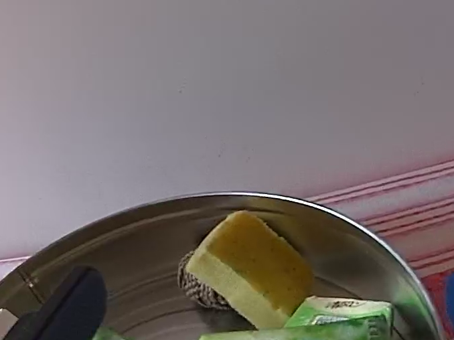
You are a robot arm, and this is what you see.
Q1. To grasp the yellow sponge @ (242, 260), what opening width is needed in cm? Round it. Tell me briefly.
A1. Probably around 6 cm.

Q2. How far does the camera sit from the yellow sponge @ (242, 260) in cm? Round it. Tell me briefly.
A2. That's 21 cm.

